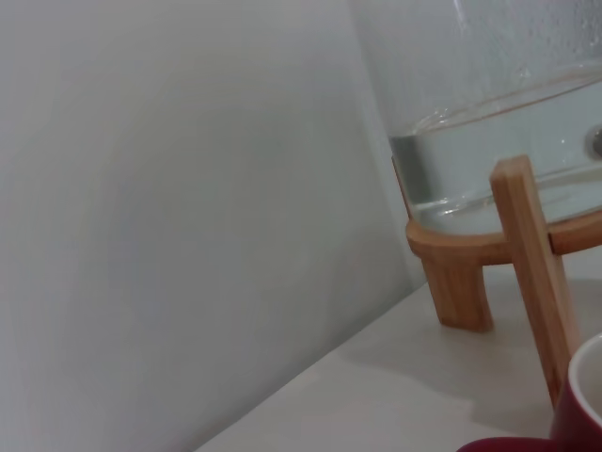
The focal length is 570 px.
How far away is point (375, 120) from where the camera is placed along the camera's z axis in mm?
522

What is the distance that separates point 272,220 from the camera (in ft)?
1.483

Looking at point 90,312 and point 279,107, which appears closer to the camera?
point 90,312

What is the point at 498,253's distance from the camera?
0.958ft

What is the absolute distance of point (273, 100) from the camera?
0.451 meters

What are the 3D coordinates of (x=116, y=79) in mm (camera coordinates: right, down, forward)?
(-115, -96, 372)

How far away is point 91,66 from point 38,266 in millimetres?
128

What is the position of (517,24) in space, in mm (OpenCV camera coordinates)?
(105, -96, 273)

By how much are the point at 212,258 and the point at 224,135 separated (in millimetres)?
92

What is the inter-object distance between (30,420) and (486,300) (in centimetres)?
31.5

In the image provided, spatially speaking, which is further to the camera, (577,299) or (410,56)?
(577,299)

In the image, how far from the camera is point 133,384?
38.3 cm

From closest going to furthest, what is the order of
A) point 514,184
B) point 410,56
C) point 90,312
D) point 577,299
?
point 514,184 < point 410,56 < point 90,312 < point 577,299

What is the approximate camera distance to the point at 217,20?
419 mm

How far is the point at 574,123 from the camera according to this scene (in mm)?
281

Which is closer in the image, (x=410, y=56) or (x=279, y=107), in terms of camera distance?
(x=410, y=56)

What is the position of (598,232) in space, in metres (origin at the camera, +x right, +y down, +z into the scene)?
(0.145, 0.002, 0.275)

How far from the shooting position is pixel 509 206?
25.8 cm

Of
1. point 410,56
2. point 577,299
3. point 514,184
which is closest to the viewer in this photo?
point 514,184

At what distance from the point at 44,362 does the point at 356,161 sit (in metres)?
0.296

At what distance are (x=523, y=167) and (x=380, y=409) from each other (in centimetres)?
19.0

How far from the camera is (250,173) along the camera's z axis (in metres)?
0.439

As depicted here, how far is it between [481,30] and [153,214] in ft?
0.763
